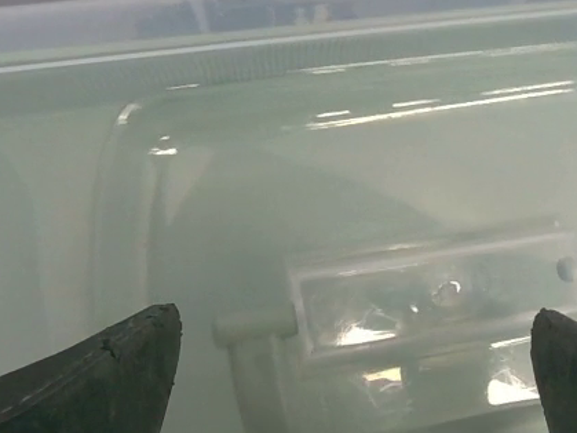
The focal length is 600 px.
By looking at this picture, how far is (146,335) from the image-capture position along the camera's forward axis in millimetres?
131

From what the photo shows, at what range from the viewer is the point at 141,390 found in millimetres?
127

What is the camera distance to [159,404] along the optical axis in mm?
138

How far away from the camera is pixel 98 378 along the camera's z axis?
0.108 metres
